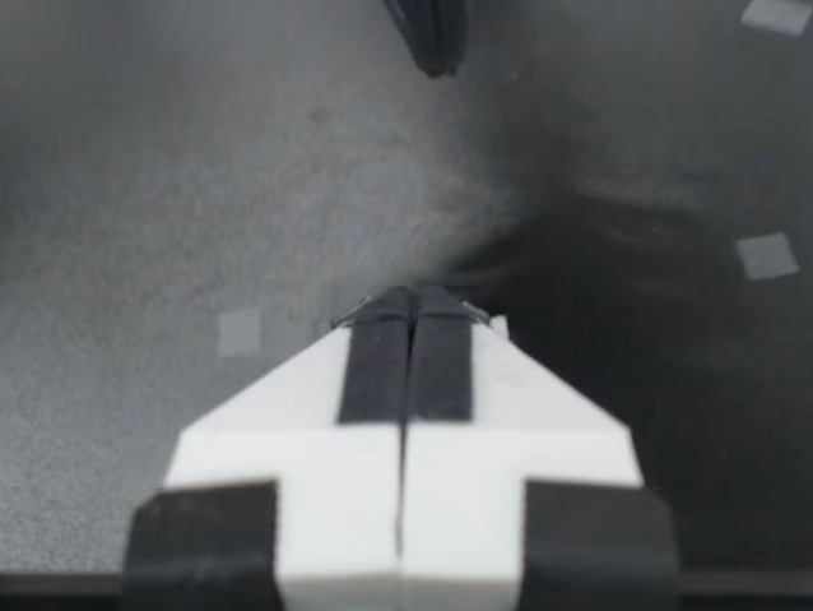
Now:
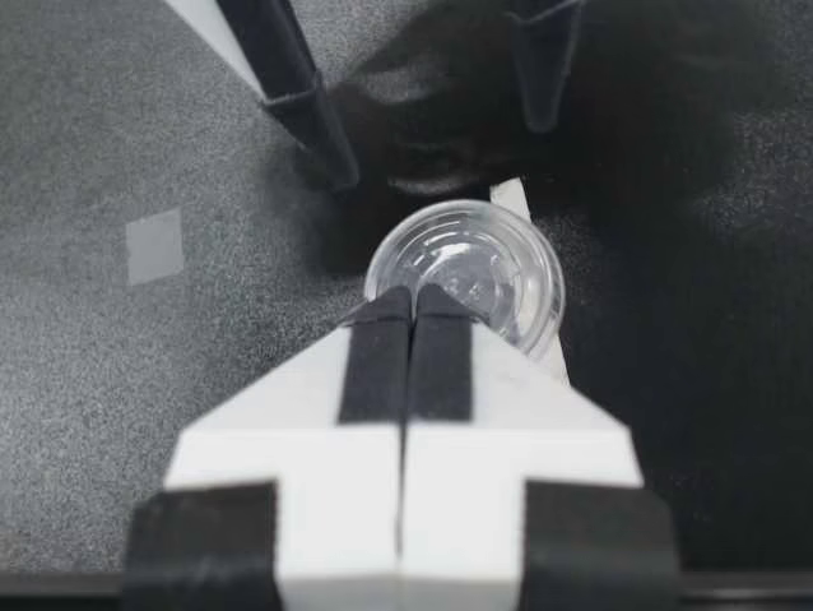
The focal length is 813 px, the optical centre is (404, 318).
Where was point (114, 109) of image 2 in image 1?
[219, 233]
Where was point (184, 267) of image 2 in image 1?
[259, 349]
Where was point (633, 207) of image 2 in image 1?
[580, 341]
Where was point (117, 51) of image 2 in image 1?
[226, 194]
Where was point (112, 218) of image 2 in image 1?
[209, 309]
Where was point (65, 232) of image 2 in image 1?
[172, 315]
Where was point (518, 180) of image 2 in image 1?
[504, 315]
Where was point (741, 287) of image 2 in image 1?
[646, 400]
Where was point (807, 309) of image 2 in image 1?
[688, 418]
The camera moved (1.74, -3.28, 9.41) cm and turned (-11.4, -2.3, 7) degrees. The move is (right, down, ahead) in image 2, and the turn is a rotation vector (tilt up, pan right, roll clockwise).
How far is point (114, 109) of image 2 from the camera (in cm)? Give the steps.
Match in image 1: (219, 233)
Lens distortion: small
Without the rotation = (219, 233) rotated by (11.4, 2.3, -7) degrees = (227, 88)
Shift in x = 227 - 114 = 113 px
Pixels from centre = 227 - 404 = -177 px
Depth = (focal length · move right - pixels from centre · move ahead) / shift = (813 · 1.74 - (-177) · 9.41) / 113 = (1414.62 - (-1665.57)) / 113 = 3080.19 / 113 = 27.3 cm
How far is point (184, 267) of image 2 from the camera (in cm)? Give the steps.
Match in image 1: (259, 349)
Lens distortion: small
Without the rotation = (259, 349) rotated by (11.4, 2.3, -7) degrees = (286, 202)
Shift in x = 286 - 184 = 102 px
Pixels from centre = 286 - 404 = -118 px
Depth = (focal length · move right - pixels from centre · move ahead) / shift = (813 · 1.74 - (-118) · 9.41) / 102 = (1414.62 - (-1110.38)) / 102 = 2525 / 102 = 24.8 cm
